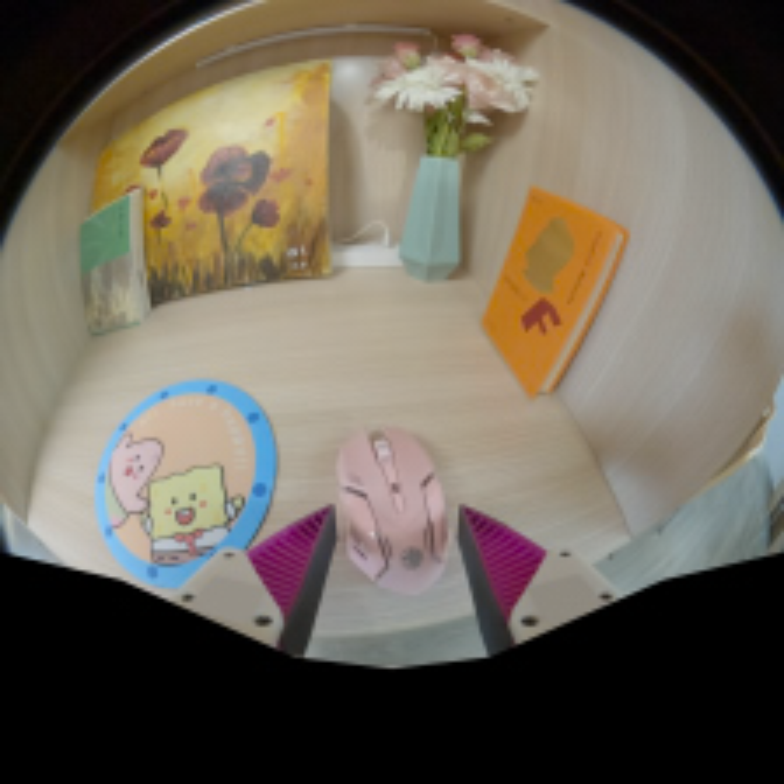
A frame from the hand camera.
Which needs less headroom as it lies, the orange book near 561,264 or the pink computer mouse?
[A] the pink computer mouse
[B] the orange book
[A]
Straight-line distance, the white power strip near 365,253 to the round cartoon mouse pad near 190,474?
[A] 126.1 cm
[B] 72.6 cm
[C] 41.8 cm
[C]
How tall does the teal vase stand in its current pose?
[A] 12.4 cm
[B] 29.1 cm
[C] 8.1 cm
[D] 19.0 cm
[D]
